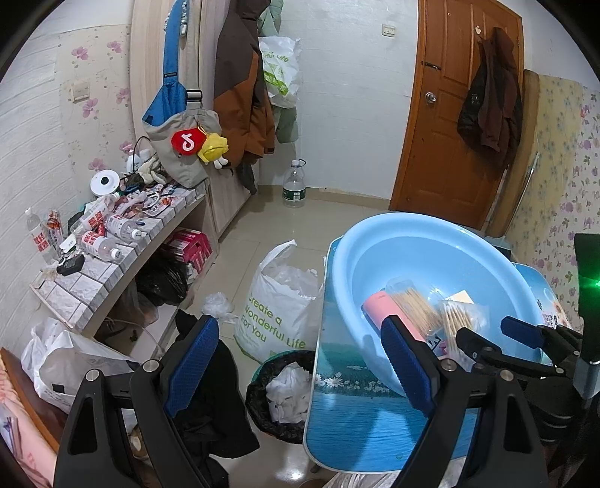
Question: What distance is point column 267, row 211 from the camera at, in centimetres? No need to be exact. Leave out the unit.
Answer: 154

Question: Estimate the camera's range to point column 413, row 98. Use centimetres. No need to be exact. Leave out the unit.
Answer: 108

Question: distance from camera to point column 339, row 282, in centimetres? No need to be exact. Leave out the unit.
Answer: 18

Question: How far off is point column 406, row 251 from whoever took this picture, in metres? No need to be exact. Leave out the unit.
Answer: 0.29

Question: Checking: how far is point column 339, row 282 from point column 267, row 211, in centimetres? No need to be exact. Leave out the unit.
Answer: 141

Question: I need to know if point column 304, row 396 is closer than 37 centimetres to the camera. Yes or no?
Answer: no

